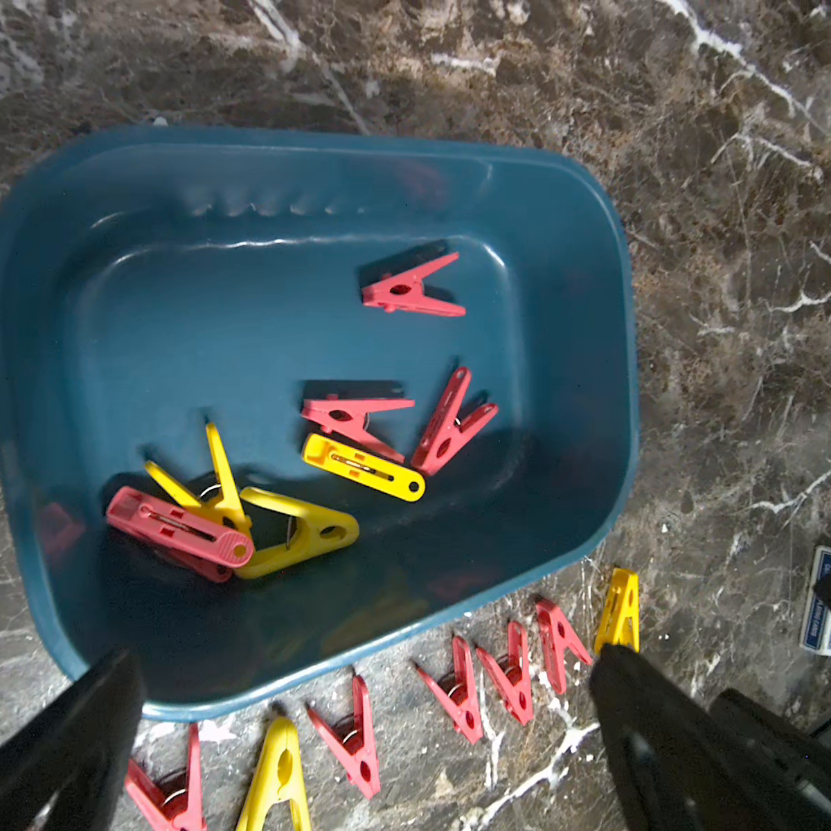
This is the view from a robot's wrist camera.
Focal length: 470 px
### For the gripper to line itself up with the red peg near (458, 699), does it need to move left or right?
right

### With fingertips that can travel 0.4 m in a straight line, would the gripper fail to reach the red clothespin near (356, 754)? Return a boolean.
False

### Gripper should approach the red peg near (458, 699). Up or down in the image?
down

